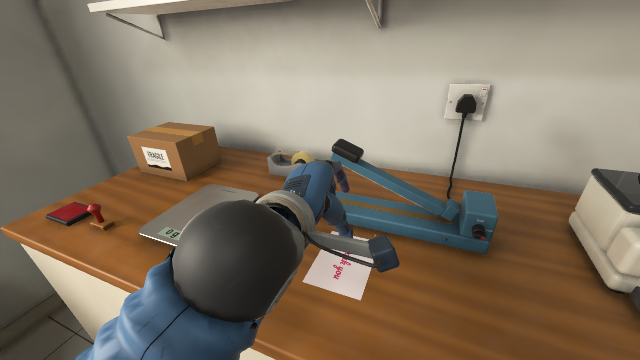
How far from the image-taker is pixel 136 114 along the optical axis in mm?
1166

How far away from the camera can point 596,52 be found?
1.742 ft

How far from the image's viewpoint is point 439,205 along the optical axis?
507mm

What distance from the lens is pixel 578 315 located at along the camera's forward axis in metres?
0.38

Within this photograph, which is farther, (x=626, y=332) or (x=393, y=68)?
(x=393, y=68)

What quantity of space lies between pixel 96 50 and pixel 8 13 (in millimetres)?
318

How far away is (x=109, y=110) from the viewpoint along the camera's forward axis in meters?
1.23

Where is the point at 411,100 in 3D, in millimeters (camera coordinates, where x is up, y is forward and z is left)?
(207, 705, -239)

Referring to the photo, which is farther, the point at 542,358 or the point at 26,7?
the point at 26,7

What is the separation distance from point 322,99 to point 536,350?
0.70 metres

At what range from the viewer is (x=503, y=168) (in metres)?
0.69

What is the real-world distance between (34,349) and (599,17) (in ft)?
6.94

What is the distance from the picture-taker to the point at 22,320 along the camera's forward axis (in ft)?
3.93

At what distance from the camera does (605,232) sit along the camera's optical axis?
424 millimetres

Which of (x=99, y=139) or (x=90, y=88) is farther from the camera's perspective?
(x=99, y=139)

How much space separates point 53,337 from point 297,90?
151.3 centimetres

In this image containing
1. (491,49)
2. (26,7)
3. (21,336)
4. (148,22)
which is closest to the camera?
(491,49)

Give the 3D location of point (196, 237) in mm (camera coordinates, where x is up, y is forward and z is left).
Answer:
(-36, 167, 76)

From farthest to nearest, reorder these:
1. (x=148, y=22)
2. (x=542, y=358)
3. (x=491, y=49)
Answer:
(x=148, y=22) > (x=491, y=49) > (x=542, y=358)

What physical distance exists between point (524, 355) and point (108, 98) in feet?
5.16

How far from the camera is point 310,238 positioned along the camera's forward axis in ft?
0.76

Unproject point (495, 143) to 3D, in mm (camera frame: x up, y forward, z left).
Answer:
(91, 674, -438)

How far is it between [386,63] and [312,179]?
516mm
